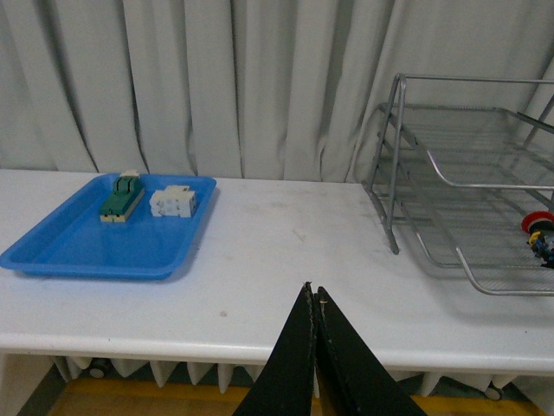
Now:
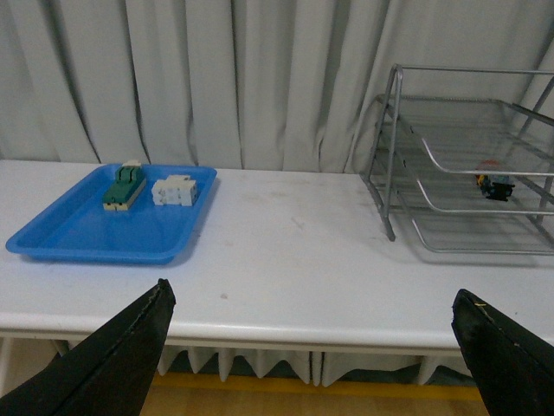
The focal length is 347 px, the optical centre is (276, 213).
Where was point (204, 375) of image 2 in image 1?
[204, 386]
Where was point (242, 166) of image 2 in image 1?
[242, 176]
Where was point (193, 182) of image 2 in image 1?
[192, 193]
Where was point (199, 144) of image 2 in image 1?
[198, 153]
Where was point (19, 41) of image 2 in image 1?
[16, 49]
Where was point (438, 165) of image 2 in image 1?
[444, 178]
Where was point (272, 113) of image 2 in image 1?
[272, 122]
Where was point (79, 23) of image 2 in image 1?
[76, 32]
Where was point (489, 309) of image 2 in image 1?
on the gripper
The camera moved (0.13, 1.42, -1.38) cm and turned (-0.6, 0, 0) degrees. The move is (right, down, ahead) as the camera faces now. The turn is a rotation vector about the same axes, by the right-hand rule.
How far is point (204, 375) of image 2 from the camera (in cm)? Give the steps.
In image 1: (204, 386)
Lens distortion: small
Corrected for the turn = (204, 386) rotated by (0.6, 0, 0) degrees = (204, 381)
Parallax in y = 381 - 375 = 6 px, too small to triangulate
Depth by eye: about 116.0 cm
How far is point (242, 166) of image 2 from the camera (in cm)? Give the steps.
In image 1: (242, 176)
Lens distortion: small
Corrected for the turn = (242, 176) rotated by (0.6, 0, 0) degrees = (242, 172)
Parallax in y = 172 - 166 = 6 px, too small to triangulate
Depth by eye: about 80.7 cm
